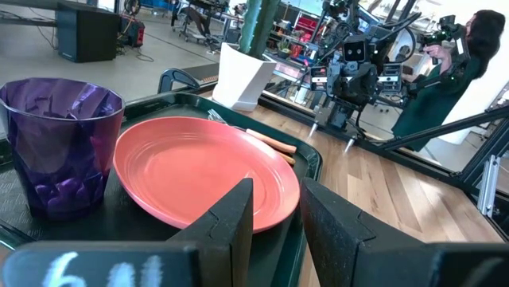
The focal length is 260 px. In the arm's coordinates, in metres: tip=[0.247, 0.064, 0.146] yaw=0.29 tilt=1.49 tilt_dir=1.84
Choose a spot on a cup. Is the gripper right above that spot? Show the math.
Cup: at (53, 160)
Where the gripper would land: below the image
Error right in the image ≈ -0.158 m
Error up in the image ≈ 0.091 m
Image right, in the arm's axes = (cos(yaw), sin(yaw)) = (cos(0.29), sin(0.29)) = (0.958, 0.286)
Image up, in the arm's axes = (-sin(yaw), cos(yaw)) = (-0.286, 0.958)
Move = error right × image right + error up × image up = -0.158 × (0.958, 0.286) + 0.091 × (-0.286, 0.958) = (-0.177, 0.042) m
Target = tip + move = (0.247, 0.064) + (-0.177, 0.042) = (0.070, 0.106) m
Distance to move = √((-0.177)² + 0.042²) = 0.182 m
Lined up (within 0.02 m)? 0.182 ≥ 0.02, so no
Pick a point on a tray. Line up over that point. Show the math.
Tray: at (119, 222)
Where the gripper would land: below the image
Error right in the image ≈ -0.110 m
Error up in the image ≈ 0.115 m
Image right, in the arm's axes = (cos(yaw), sin(yaw)) = (cos(0.29), sin(0.29)) = (0.958, 0.286)
Image up, in the arm's axes = (-sin(yaw), cos(yaw)) = (-0.286, 0.958)
Move = error right × image right + error up × image up = -0.110 × (0.958, 0.286) + 0.115 × (-0.286, 0.958) = (-0.138, 0.079) m
Target = tip + move = (0.247, 0.064) + (-0.138, 0.079) = (0.109, 0.143) m
Distance to move = √((-0.138)² + 0.079²) = 0.159 m
Lined up before moving (within 0.02 m)? 0.159 ≥ 0.02, so no
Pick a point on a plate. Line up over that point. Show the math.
Plate: at (184, 158)
Where the gripper would land: below the image
Error right in the image ≈ -0.080 m
Error up in the image ≈ 0.254 m
Image right, in the arm's axes = (cos(yaw), sin(yaw)) = (cos(0.29), sin(0.29)) = (0.958, 0.286)
Image up, in the arm's axes = (-sin(yaw), cos(yaw)) = (-0.286, 0.958)
Move = error right × image right + error up × image up = -0.080 × (0.958, 0.286) + 0.254 × (-0.286, 0.958) = (-0.149, 0.220) m
Target = tip + move = (0.247, 0.064) + (-0.149, 0.220) = (0.098, 0.284) m
Distance to move = √((-0.149)² + 0.220²) = 0.266 m
Lined up before moving (within 0.02 m)? 0.266 ≥ 0.02, so no
